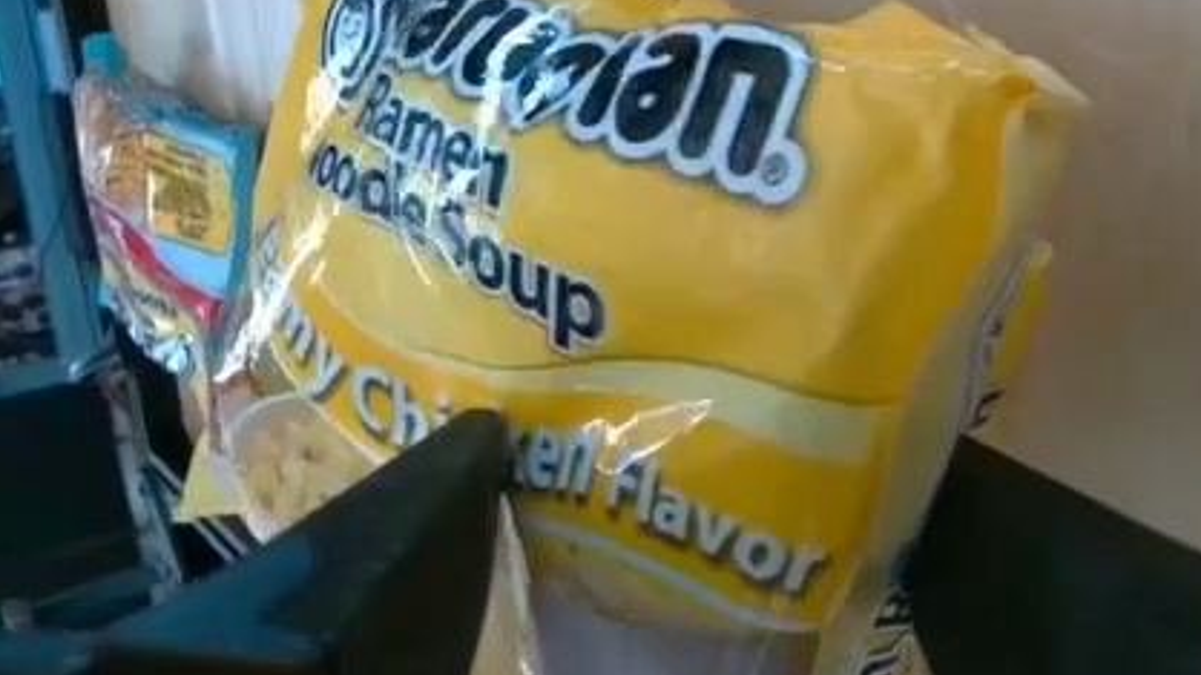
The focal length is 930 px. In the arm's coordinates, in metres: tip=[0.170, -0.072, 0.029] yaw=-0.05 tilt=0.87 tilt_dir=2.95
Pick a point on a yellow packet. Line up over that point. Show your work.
Yellow packet: pixel (650, 303)
Where the gripper would land: (686, 444)
Offset right in the image ≈ 0.015 m (as if seen from straight overhead; perspective puts the point's pixel left of the landing spot)
Offset up in the image ≈ 0.024 m
Image right, in the arm's axes = (cos(yaw), sin(yaw)) = (cos(-0.05), sin(-0.05)) = (0.999, -0.050)
Image up, in the arm's axes = (-sin(yaw), cos(yaw)) = (0.050, 0.999)
Move = offset right × image right + offset up × image up = 0.015 × (0.999, -0.050) + 0.024 × (0.050, 0.999) = (0.016, 0.023) m
New position = tip + move = (0.170, -0.072) + (0.016, 0.023) = (0.186, -0.049) m
Length of the move = √(0.016² + 0.023²) = 0.028 m
Lined up before moving (within 0.02 m)? 0.028 ≥ 0.02, so no
